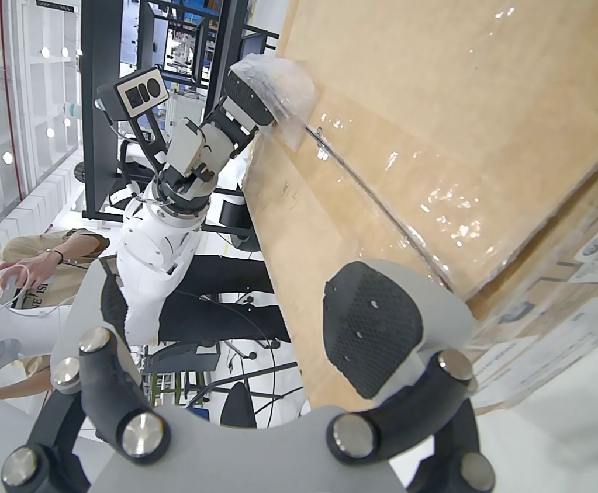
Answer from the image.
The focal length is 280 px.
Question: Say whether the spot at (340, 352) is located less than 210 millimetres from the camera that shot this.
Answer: yes

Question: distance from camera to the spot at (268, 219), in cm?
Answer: around 26.4 centimetres

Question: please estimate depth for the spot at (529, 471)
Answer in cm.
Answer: around 21.4 centimetres

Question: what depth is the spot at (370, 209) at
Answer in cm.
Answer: around 14.0 centimetres

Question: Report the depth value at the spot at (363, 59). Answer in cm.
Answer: around 14.7 centimetres

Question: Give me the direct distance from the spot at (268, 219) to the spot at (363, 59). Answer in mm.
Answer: around 153 millimetres

